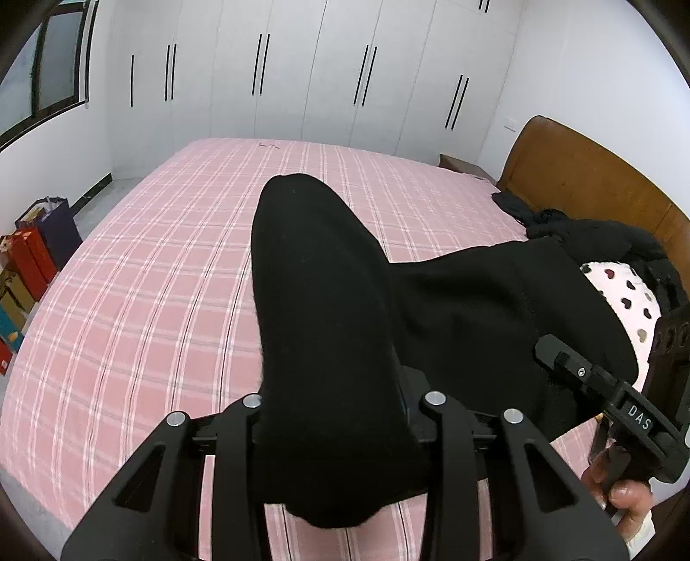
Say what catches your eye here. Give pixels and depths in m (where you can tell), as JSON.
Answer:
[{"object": "pink plaid bed", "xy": [142, 268], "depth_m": 0.473}, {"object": "heart-print pillow", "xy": [621, 298]}, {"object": "black pants", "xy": [328, 311]}, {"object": "brown headboard", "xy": [591, 181]}]

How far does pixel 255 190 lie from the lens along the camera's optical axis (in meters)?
0.773

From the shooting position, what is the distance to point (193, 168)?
84.6cm

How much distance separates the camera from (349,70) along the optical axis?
4.520ft

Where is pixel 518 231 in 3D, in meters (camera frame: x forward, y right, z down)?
(0.990, 0.770, -0.226)

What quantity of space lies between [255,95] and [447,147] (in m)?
1.478

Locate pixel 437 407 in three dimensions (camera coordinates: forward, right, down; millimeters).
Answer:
(73, 29, 38)

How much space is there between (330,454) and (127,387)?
0.436 meters

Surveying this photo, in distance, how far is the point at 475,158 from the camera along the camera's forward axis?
71.75 inches

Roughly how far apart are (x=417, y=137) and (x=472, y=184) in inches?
27.77

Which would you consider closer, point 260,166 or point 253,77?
point 260,166

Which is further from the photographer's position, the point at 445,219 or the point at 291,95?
the point at 291,95

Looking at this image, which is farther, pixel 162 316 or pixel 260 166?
pixel 260 166

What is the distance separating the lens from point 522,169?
1201mm

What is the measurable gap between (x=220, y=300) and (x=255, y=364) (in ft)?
0.491

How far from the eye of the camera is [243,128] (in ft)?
5.331

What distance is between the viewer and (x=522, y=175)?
1.201m

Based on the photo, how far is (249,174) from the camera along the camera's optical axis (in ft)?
2.799
